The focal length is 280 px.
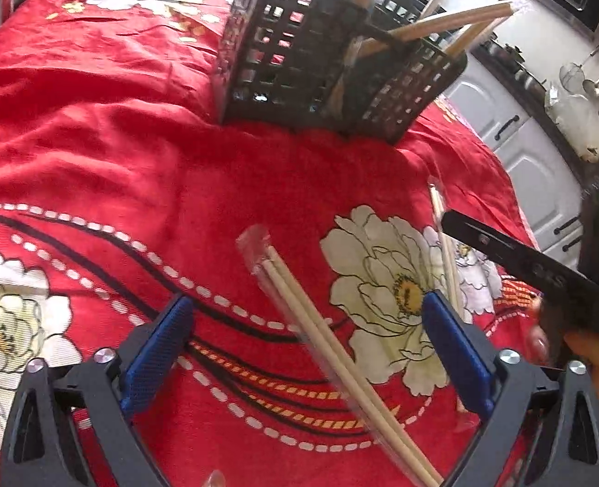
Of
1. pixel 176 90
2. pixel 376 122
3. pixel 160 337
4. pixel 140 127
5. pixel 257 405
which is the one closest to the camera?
pixel 160 337

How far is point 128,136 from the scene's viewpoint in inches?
5.15

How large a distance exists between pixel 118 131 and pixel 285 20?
0.112m

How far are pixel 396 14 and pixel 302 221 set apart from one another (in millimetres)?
210

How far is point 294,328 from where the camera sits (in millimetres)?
128

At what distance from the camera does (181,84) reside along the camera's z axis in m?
0.161

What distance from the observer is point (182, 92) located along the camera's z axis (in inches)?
6.34

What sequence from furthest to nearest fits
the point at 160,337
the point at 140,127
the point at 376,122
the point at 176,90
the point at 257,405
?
1. the point at 376,122
2. the point at 176,90
3. the point at 140,127
4. the point at 257,405
5. the point at 160,337

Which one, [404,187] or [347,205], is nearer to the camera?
[347,205]

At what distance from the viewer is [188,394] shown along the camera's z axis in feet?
0.313

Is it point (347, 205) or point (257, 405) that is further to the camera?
point (347, 205)

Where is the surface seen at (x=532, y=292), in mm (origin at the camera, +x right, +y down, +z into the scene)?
(279, 66, 253)

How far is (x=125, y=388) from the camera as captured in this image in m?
0.061

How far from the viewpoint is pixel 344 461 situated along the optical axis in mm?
104

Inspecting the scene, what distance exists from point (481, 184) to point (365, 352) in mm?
298

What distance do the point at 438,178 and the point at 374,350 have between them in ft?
0.631

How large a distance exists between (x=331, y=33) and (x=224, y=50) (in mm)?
77

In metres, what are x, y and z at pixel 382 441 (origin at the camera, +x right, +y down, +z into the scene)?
(0.042, 0.102, 0.115)

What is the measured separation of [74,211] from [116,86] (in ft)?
0.308

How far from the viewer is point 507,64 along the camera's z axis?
746 millimetres

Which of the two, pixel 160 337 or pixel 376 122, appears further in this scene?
pixel 376 122

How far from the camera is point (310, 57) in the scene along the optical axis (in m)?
0.146

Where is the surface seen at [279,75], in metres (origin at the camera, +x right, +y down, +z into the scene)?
(-0.013, -0.104, 0.155)
